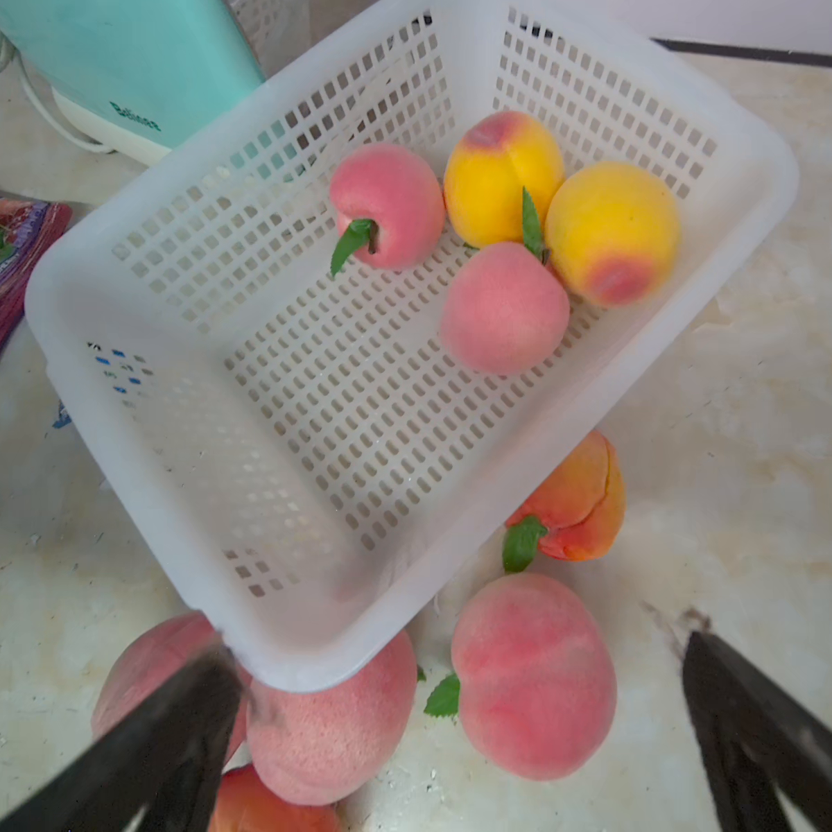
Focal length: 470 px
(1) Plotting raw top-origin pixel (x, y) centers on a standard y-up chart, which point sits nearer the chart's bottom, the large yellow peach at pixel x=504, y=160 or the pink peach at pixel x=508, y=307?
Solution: The large yellow peach
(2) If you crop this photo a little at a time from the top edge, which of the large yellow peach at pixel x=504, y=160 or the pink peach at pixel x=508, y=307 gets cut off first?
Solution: The large yellow peach
